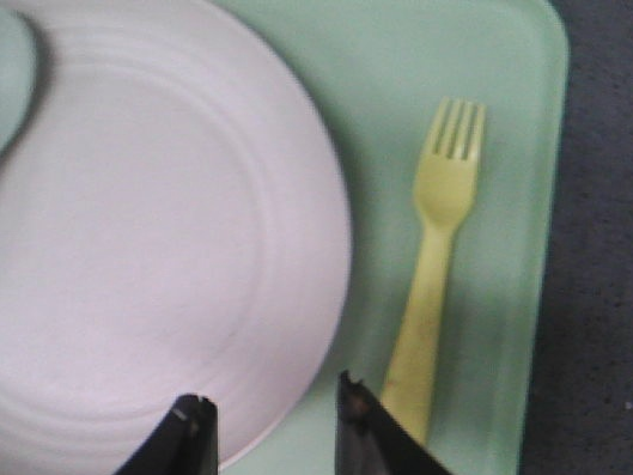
lateral and vertical gripper move to the light-green tray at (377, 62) (cm; count right and down as positive): (4.7, -6.6)
side offset from the gripper to the yellow fork (cm; use signs: + is right): 7.7
fingertips to the yellow fork along approach axis (cm): 16.1
